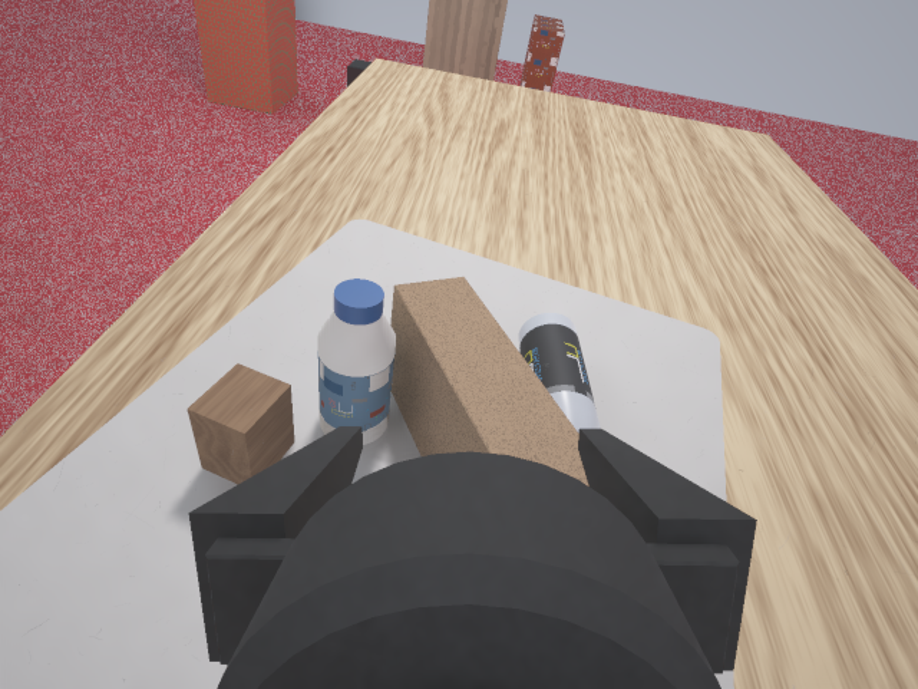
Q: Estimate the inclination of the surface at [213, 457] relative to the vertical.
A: 0 degrees
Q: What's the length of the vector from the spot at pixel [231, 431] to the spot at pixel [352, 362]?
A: 7.8 centimeters
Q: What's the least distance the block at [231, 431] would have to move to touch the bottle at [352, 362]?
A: 2.1 centimeters
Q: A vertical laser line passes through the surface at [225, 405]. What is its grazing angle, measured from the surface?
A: 90 degrees
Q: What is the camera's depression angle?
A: 40 degrees
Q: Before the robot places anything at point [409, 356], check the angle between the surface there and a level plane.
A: 90 degrees
